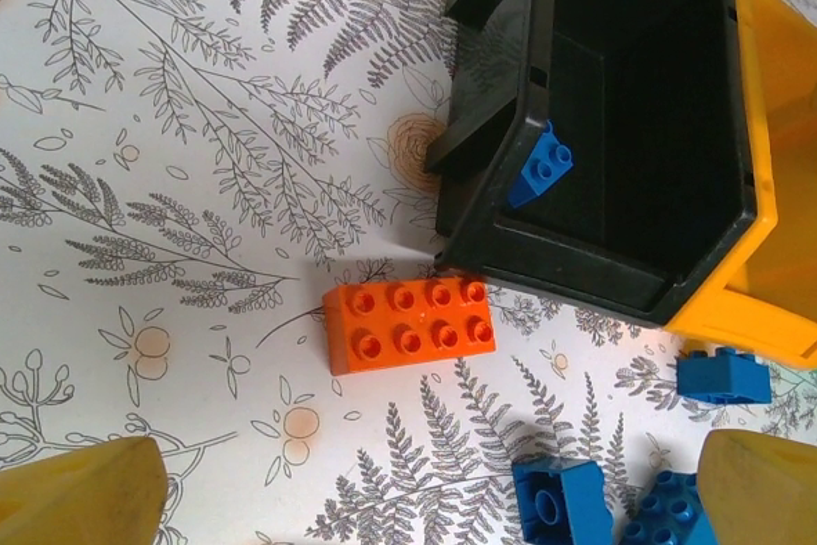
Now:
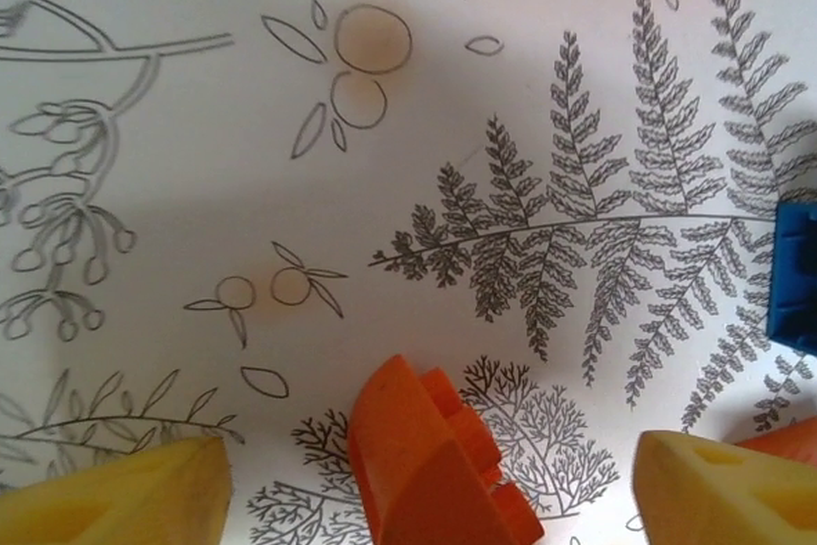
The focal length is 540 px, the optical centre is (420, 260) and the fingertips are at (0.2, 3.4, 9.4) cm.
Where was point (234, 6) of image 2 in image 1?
[238, 418]
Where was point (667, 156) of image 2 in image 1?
[449, 452]
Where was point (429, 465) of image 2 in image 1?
out of view
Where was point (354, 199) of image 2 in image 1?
[295, 501]
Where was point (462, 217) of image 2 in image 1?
[349, 501]
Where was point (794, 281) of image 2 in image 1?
[529, 506]
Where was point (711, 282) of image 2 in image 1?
[486, 514]
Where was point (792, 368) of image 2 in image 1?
out of view
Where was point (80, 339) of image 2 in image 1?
out of view
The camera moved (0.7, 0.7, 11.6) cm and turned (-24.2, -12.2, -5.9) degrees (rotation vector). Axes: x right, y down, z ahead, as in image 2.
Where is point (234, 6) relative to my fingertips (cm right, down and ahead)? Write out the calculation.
Same point in image 1: (238, 418)
Lens distortion: small
Without the rotation = (238, 418) rotated by (24.2, 12.2, 5.9) degrees = (361, 170)
Disparity in y = 170 - 6 = 164 px
Pixels from centre = 170 - 260 = -90 px
Depth = (focal length * move down - pixels from centre * move ahead) / disparity = (540 * 0.7 - (-90) * 11.6) / 164 = (378 - (-1044)) / 164 = 1422 / 164 = 8.7 cm
Right of the camera = (x - centre x) * depth / focal length = (234 - 420) * 8.7 / 540 = -3.0 cm
Down from the camera = (y - centre y) * depth / focal length = (6 - 260) * 8.7 / 540 = -4.1 cm
Offset = (right, down, depth) - fingertips = (-3.0, -4.1, 8.7) - (0.2, 3.4, 9.4) = (-3.2, -7.5, -0.7) cm
Between the fingers? no
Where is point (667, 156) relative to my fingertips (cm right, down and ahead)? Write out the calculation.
Same point in image 1: (449, 452)
Lens distortion: small
Without the rotation = (449, 452) rotated by (24.2, 12.2, 5.9) degrees = (556, 226)
Disparity in x = 556 - 667 = -111 px
Pixels from centre = 556 - 420 = 136 px
Depth = (focal length * move right - pixels from centre * move ahead) / disparity = (540 * 0.7 - 136 * 11.6) / (-111) = (378 - 1577.6) / (-111) = -1199.6 / (-111) = 10.8 cm
Right of the camera = (x - centre x) * depth / focal length = (667 - 420) * 10.8 / 540 = 4.9 cm
Down from the camera = (y - centre y) * depth / focal length = (156 - 260) * 10.8 / 540 = -2.1 cm
Offset = (right, down, depth) - fingertips = (4.9, -2.1, 10.8) - (0.2, 3.4, 9.4) = (4.7, -5.5, 1.4) cm
Between the fingers? no
